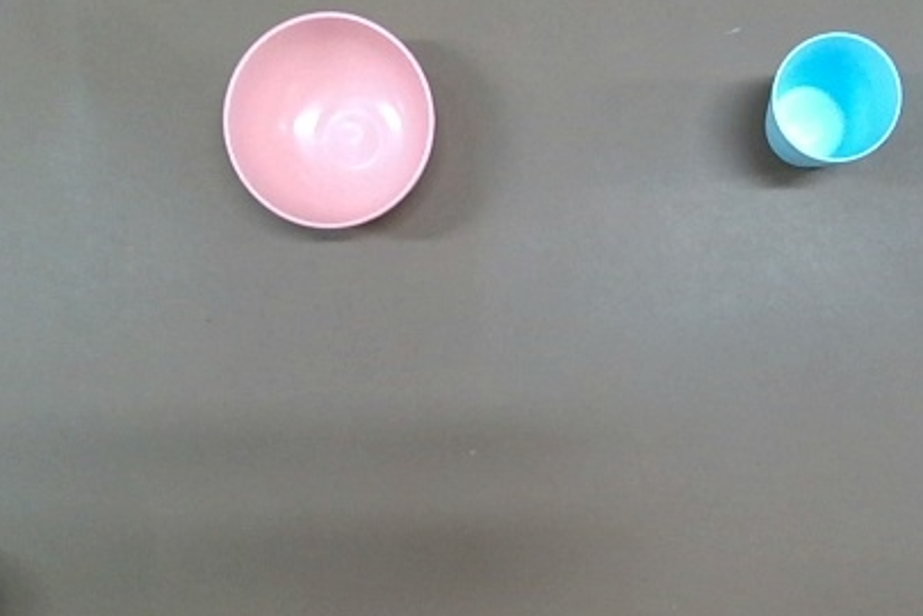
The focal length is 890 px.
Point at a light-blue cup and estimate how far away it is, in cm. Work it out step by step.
Position in the image: (837, 96)
Edges: (834, 33), (834, 163)
Size in pixels = 163 - 33 = 130 px
Physical size ≈ 8.5 cm
Distance = focal length * physical size / size in pixels = 890 * 8.5 / 130 = 58.2 cm
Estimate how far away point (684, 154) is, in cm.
60.0
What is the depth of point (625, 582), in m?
0.617
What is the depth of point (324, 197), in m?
0.591
